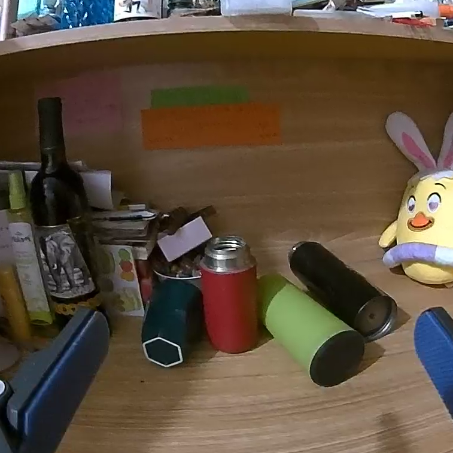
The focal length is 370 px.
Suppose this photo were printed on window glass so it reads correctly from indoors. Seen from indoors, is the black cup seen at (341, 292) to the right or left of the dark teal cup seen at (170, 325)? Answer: Right.
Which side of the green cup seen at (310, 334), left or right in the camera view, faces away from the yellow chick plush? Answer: Left.
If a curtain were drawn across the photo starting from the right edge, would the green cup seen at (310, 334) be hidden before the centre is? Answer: Yes.
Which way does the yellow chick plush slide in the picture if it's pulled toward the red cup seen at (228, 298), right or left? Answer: Left.
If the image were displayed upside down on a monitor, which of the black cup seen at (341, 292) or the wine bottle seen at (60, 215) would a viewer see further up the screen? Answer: The black cup.
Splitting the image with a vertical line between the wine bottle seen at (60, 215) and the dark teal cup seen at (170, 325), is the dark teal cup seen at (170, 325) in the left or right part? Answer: Right.
